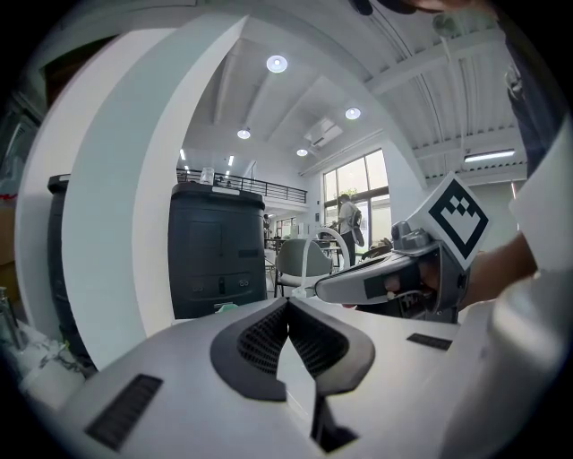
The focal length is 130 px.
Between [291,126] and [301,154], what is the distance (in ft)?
4.815

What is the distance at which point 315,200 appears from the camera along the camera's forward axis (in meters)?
6.923

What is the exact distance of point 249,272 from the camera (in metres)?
0.689

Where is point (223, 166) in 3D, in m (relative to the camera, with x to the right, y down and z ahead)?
(-2.855, -2.919, 5.419)

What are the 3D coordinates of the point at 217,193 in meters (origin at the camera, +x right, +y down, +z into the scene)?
(-0.314, -0.171, 0.558)

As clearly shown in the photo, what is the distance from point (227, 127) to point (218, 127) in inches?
15.98

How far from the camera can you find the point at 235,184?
18.786 ft

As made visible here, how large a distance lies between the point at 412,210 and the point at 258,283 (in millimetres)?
4887

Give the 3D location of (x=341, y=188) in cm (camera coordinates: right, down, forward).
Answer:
(256.8, -199.6, 594.8)

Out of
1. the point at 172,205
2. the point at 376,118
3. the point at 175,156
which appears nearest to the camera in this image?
the point at 175,156

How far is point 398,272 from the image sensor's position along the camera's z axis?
0.321 ft

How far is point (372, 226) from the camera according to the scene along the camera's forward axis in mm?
4805

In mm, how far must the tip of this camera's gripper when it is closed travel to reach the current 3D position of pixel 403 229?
148

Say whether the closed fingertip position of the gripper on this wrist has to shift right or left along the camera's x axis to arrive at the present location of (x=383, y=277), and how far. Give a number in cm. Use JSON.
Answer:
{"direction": "right", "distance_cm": 7.8}

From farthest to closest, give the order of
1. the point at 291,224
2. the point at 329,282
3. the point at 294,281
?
the point at 291,224 → the point at 294,281 → the point at 329,282

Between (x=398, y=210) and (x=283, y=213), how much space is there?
5.367 metres

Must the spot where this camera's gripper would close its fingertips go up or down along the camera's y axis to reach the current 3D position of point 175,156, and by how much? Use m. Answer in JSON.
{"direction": "up", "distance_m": 0.288}

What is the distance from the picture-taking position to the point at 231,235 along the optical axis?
641mm

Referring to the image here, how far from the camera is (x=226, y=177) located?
18.250ft

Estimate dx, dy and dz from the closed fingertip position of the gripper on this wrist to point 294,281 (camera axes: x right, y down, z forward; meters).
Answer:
(0.052, 0.369, 0.971)

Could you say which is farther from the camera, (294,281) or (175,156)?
(294,281)

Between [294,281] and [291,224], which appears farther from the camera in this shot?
[291,224]

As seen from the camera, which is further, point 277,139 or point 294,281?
point 277,139

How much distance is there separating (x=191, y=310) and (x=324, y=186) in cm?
719.5

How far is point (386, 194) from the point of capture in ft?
13.890

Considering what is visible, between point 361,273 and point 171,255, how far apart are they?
69.4 centimetres

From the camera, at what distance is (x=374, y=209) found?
185.37 inches
